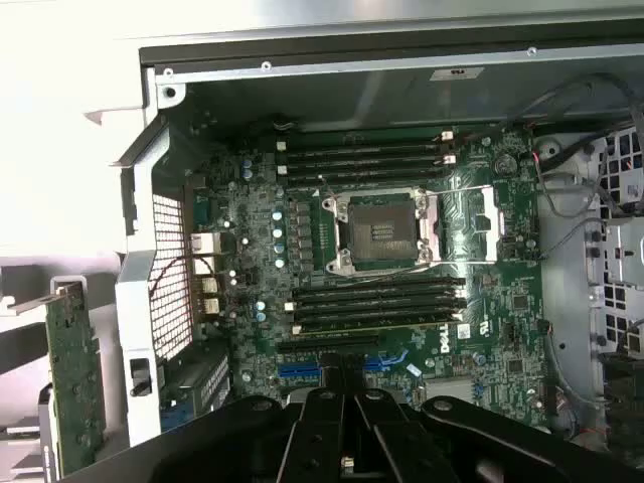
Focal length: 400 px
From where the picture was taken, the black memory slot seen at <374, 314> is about 35.3 cm away.
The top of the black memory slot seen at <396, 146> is 2.5 cm above the table.
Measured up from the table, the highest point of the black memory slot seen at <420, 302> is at 2.3 cm.
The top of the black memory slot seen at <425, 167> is 2.2 cm above the table.
